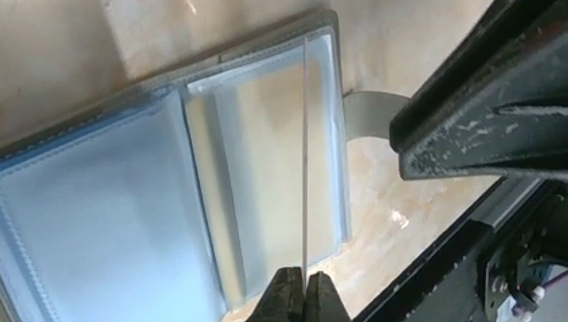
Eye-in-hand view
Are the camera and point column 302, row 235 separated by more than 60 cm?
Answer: No
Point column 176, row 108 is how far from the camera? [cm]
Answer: 18.5 cm
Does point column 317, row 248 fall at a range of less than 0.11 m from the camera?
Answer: No
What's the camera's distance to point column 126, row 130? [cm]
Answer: 17.3 cm
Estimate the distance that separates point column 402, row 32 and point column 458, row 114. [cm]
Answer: 10.2 cm
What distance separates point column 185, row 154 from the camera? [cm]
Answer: 19.0 cm
